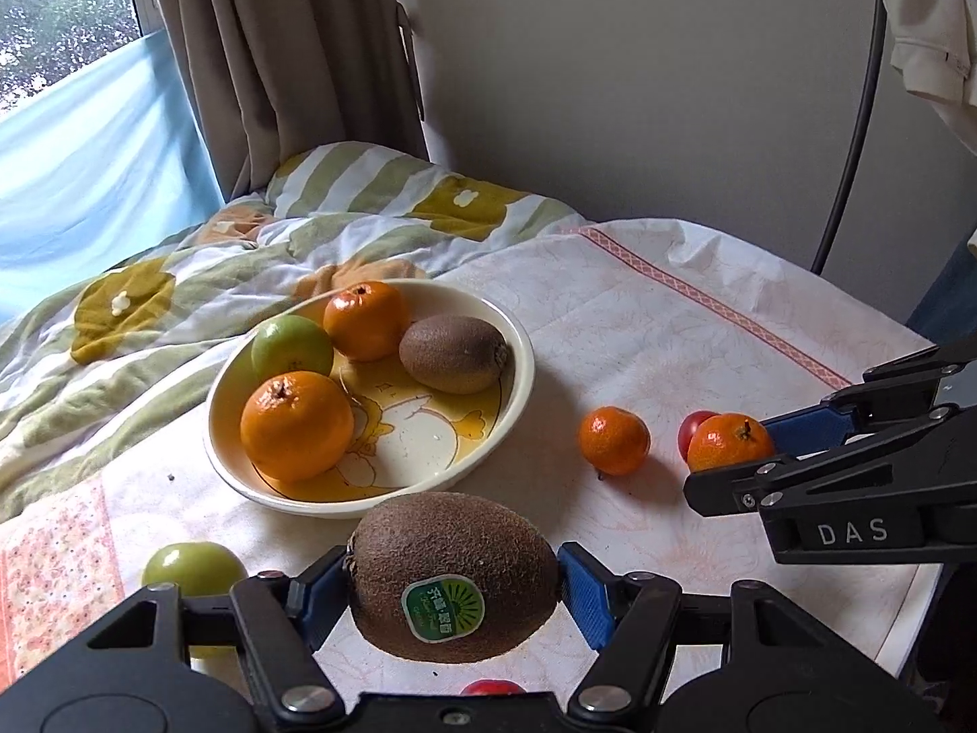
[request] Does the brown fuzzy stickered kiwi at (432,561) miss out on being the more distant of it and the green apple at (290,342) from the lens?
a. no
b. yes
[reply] b. yes
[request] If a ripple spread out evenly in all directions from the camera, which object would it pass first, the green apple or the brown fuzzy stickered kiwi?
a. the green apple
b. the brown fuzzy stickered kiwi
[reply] b. the brown fuzzy stickered kiwi
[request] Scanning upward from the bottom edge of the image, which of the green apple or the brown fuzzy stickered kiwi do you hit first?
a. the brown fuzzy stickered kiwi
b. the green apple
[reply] a. the brown fuzzy stickered kiwi
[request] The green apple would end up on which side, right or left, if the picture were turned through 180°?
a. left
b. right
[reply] b. right
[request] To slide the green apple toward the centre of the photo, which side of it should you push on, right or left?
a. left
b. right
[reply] a. left
